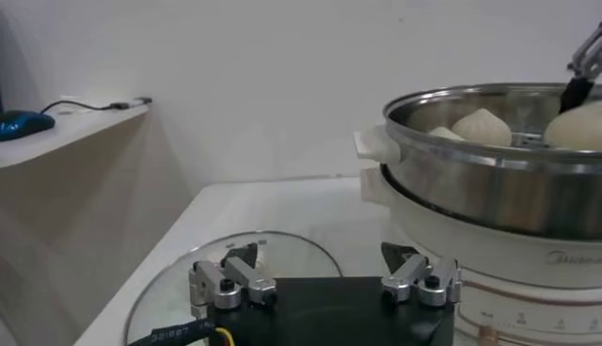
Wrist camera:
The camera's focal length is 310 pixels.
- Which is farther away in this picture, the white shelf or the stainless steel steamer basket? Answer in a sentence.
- When the white shelf and the stainless steel steamer basket are compared by camera distance, the farther is the white shelf.
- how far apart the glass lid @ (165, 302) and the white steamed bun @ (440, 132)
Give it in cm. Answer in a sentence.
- A straight line from the glass lid @ (165, 302) to the white steamed bun @ (440, 132) would be 41.3 cm long.
